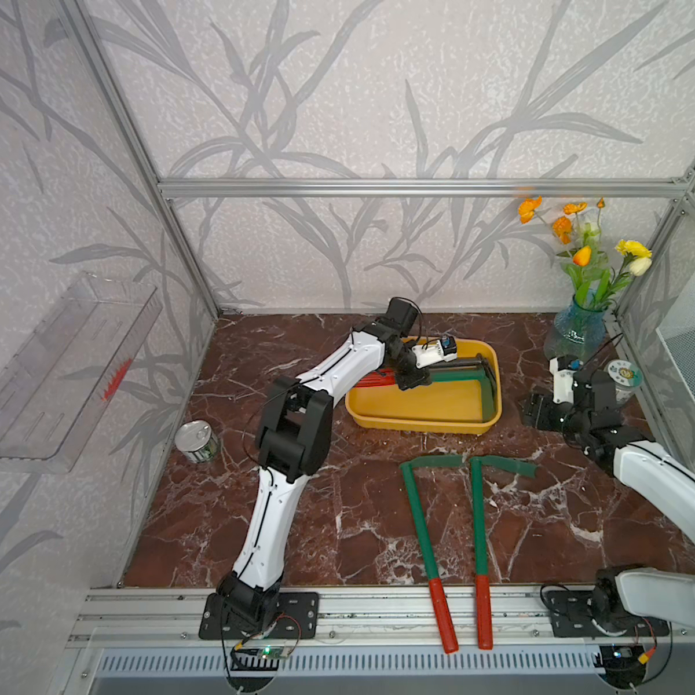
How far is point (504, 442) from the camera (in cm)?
97.5
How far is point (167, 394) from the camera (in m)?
1.040
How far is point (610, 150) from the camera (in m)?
0.924
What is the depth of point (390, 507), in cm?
87.7
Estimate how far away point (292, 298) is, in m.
1.245
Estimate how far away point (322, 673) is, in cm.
70.5
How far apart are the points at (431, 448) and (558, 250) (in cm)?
61.3
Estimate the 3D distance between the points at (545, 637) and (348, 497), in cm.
43.6
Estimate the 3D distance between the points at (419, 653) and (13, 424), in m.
0.729
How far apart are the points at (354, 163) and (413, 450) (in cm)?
65.1
